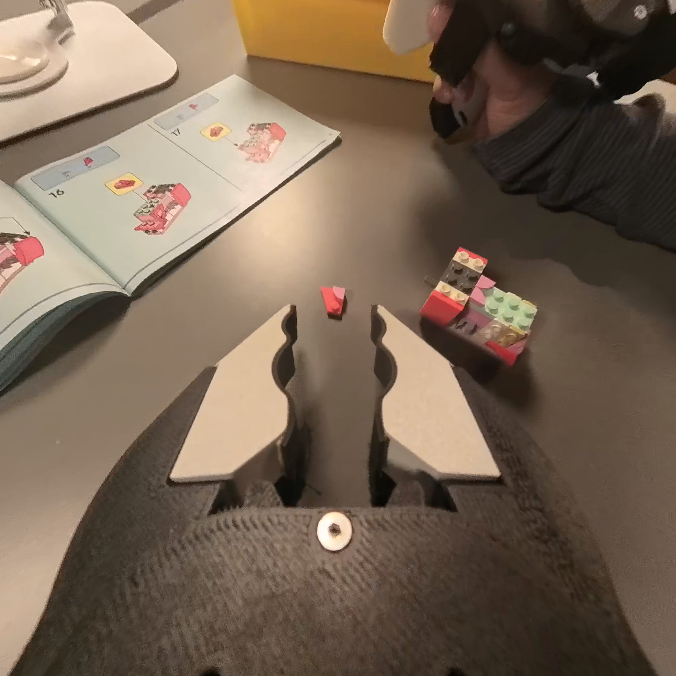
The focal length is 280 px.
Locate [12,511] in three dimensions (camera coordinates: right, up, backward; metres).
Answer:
(-0.144, -0.077, -0.126)

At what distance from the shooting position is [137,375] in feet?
0.496

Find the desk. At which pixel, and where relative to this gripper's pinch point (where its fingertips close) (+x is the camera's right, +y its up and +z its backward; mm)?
(256, 256), offset (-53, 38, -32)

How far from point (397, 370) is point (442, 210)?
0.547ft

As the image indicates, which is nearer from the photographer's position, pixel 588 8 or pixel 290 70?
pixel 588 8

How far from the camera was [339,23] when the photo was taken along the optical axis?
23.5 centimetres

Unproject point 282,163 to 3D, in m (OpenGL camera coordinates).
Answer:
(-0.042, 0.133, -0.216)

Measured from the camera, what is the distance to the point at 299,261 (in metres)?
0.185

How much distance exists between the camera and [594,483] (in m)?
0.143

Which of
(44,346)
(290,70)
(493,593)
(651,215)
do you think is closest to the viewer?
(493,593)

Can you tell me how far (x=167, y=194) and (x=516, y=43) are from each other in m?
0.216

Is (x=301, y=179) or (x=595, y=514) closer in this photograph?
(x=595, y=514)

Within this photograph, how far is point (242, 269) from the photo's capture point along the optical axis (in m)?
0.180

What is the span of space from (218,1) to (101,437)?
44.4 centimetres

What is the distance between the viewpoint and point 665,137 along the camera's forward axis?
164 mm

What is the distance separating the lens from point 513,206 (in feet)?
0.697

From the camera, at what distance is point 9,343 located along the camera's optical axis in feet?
0.437

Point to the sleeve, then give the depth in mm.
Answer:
[585, 164], 181 mm

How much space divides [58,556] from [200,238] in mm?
172
